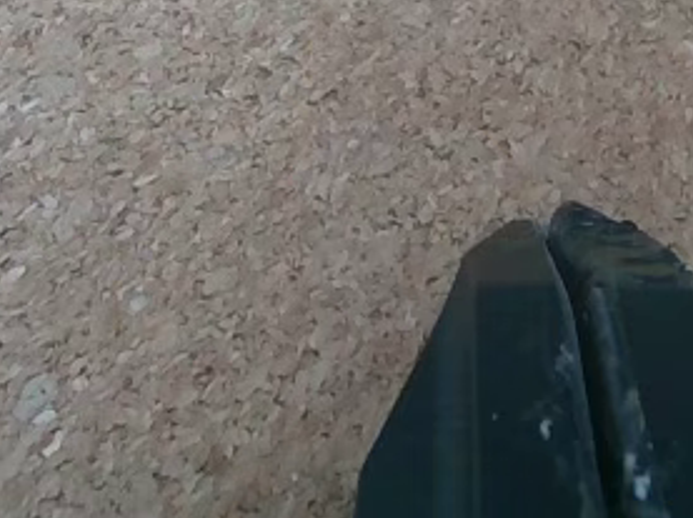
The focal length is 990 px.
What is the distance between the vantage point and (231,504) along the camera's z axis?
0.313 feet

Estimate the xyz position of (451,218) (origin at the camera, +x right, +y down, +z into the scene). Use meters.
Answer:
(0.012, -0.004, 0.109)

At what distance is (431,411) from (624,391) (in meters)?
0.014

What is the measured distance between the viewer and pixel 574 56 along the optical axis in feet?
0.396

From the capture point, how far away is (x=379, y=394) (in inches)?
3.92

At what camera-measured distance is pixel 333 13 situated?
127 millimetres

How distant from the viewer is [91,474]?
9.8 centimetres

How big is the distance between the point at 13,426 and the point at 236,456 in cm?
2.2

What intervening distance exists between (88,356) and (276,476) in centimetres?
2.3

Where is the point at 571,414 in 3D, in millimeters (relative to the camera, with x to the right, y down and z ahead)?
(15, 10, 66)

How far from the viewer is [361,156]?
0.115 metres

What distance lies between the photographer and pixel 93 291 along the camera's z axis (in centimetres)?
10.8

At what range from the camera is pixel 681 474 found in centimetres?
6.0

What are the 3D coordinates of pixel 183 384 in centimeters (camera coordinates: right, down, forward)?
(-1.6, 1.2, 10.2)

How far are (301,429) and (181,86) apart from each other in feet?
0.153

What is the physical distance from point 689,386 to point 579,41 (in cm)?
6.7

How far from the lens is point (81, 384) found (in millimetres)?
102

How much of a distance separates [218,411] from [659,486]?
5.1cm
